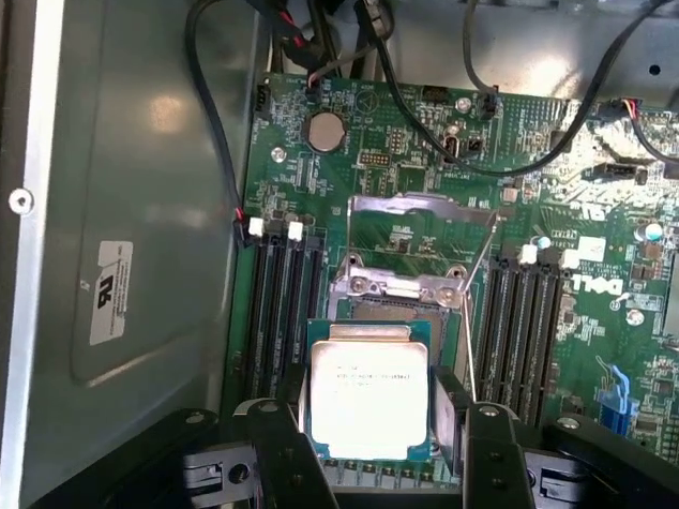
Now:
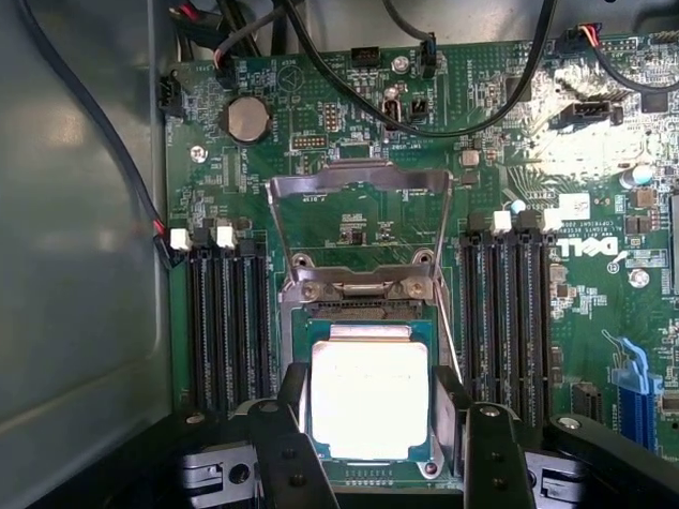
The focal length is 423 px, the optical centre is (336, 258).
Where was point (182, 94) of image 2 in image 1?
[271, 101]
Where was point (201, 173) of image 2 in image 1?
[278, 171]
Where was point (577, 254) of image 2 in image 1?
[587, 289]
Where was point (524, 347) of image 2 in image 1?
[528, 360]
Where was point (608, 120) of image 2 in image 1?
[633, 180]
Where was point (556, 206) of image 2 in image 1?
[576, 246]
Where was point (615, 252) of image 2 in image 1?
[619, 292]
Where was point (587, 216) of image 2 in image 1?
[600, 259]
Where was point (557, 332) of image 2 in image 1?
[558, 352]
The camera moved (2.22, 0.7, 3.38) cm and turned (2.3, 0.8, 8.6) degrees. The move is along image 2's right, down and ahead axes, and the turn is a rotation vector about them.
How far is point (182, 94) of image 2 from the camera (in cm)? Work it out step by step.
In image 1: (271, 101)
Lens distortion: small
Without the rotation = (271, 101) rotated by (-2.3, -0.8, -8.6) degrees = (245, 131)
Shift in x = 245 - 182 = 63 px
Pixels from centre = 245 - 336 = -91 px
Depth = (focal length · move right - pixels from centre · move ahead) / shift = (423 · 2.22 - (-91) · 3.38) / 63 = (939.06 - (-307.58)) / 63 = 1246.64 / 63 = 19.8 cm
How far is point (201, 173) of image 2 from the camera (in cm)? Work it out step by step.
In image 1: (278, 171)
Lens distortion: small
Without the rotation = (278, 171) rotated by (-2.3, -0.8, -8.6) degrees = (261, 198)
Shift in x = 261 - 201 = 60 px
Pixels from centre = 261 - 336 = -75 px
Depth = (focal length · move right - pixels from centre · move ahead) / shift = (423 · 2.22 - (-75) · 3.38) / 60 = (939.06 - (-253.5)) / 60 = 1192.56 / 60 = 19.9 cm
